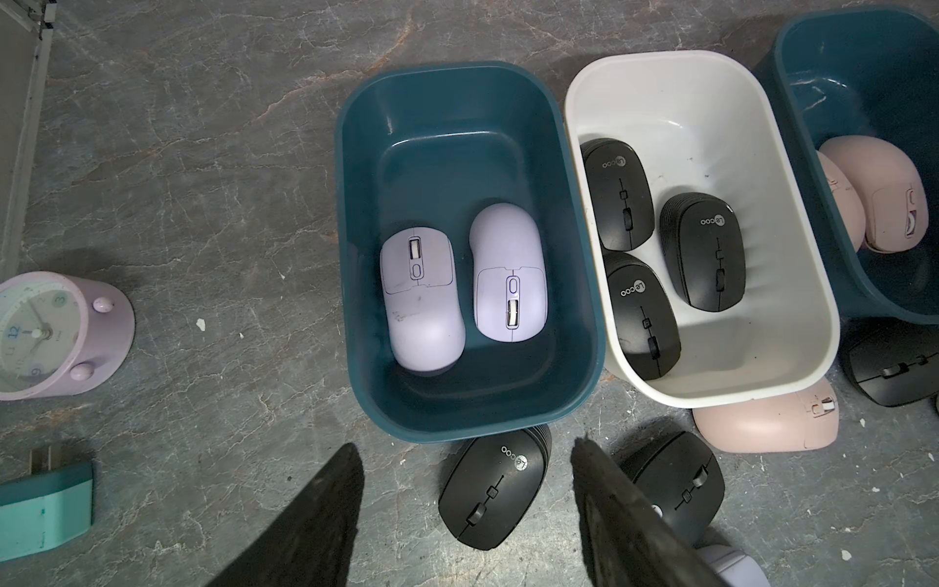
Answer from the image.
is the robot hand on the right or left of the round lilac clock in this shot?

right

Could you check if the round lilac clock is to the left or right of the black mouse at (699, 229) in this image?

left

